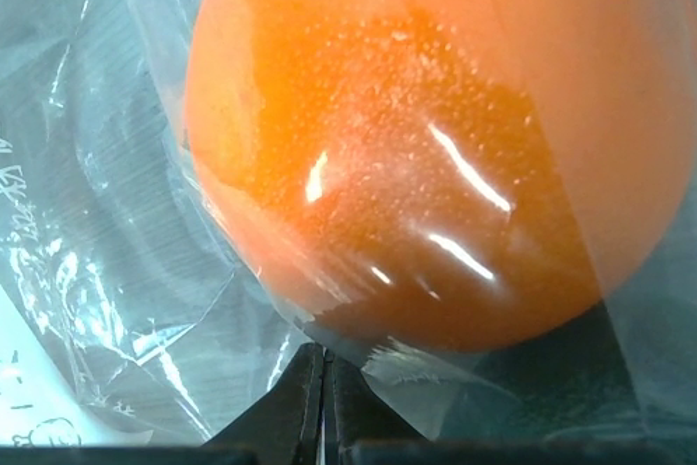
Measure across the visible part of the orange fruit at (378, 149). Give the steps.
Physical size: about 8.7 cm
Endpoints: (191, 149), (696, 149)
Size in the image = 696 - 191 = 505 px
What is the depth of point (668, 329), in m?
0.114
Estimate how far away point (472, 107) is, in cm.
8.1
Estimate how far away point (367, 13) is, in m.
0.082
